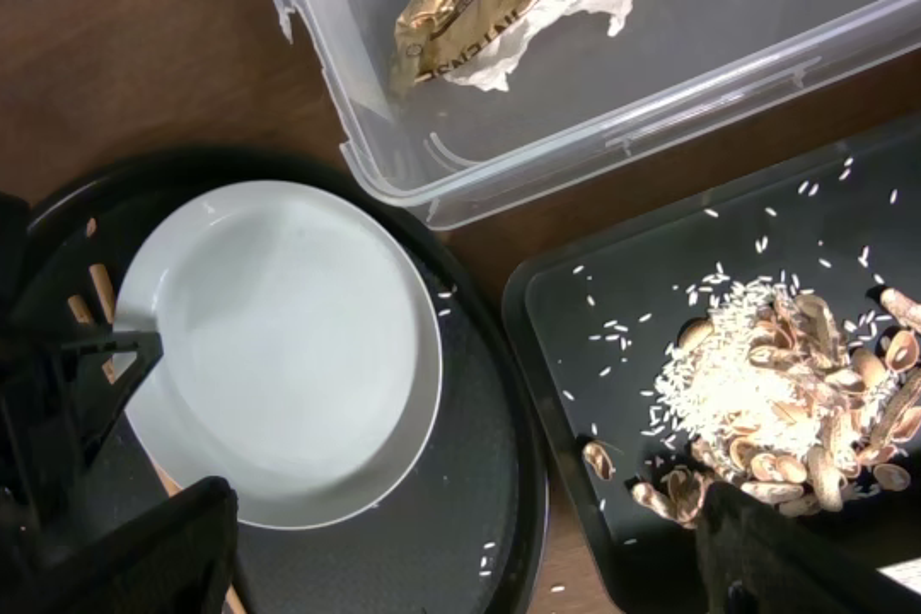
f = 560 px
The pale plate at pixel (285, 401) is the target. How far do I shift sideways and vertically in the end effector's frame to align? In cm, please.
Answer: 10.2 to the left; 10.8 down
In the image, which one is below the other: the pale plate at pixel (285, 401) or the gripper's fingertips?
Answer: the gripper's fingertips
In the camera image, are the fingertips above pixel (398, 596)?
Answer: yes
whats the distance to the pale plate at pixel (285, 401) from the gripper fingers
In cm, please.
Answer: 24.1
